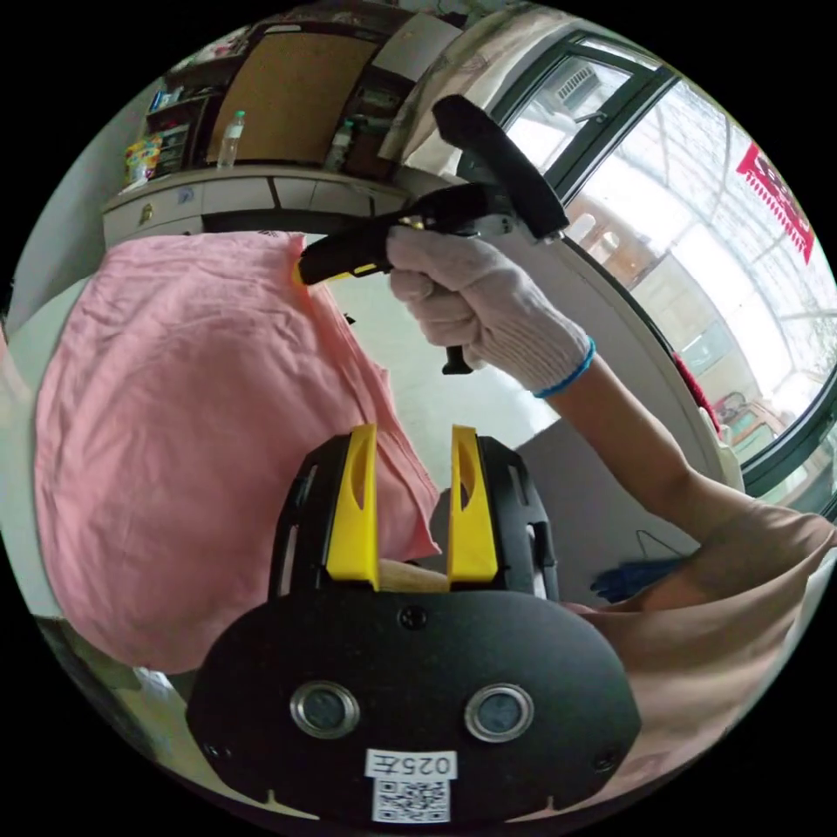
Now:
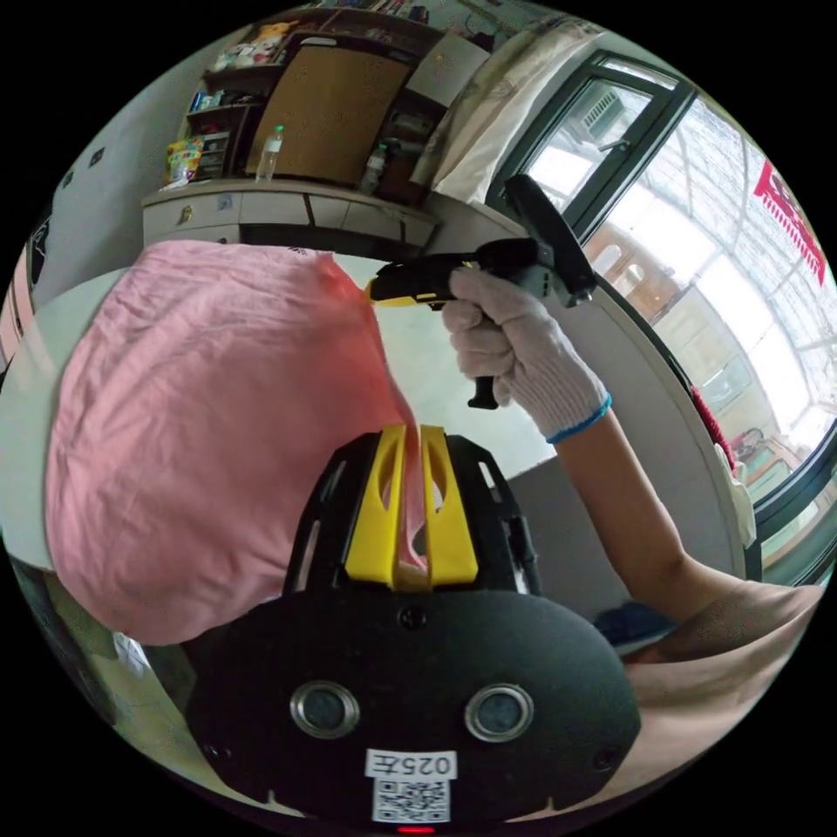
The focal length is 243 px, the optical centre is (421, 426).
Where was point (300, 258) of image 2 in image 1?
[271, 241]
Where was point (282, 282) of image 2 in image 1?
[255, 268]
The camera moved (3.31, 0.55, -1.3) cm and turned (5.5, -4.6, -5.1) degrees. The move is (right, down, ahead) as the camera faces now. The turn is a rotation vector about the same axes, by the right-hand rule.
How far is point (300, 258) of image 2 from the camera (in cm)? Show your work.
Match in image 1: (271, 241)
Lens distortion: too large to triangulate
Depth by eye: about 39.3 cm
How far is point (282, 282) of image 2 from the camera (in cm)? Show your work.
Match in image 1: (255, 268)
Lens distortion: too large to triangulate
Depth by eye: about 34.1 cm
